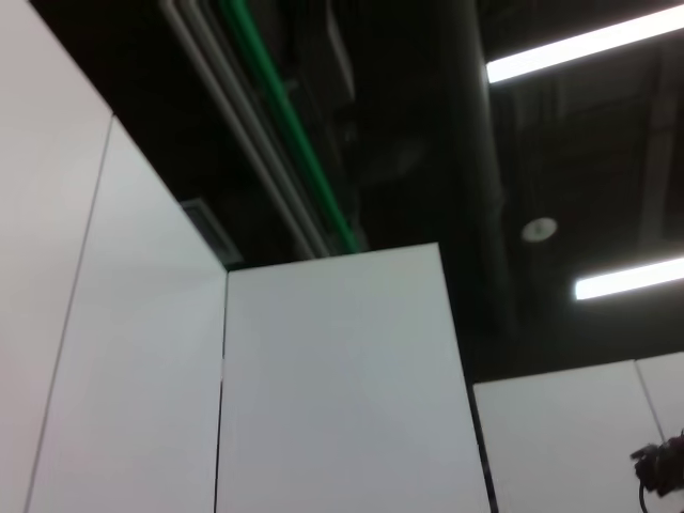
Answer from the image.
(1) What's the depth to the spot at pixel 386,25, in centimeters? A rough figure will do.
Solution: 284 centimeters
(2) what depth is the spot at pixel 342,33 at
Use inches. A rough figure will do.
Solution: 113 inches
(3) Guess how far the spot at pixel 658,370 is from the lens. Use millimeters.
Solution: 1630 millimeters
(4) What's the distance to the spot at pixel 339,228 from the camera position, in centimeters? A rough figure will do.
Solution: 317 centimeters
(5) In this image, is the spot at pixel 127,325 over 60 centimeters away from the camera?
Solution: yep
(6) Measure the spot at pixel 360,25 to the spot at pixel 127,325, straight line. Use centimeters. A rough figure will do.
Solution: 233 centimeters
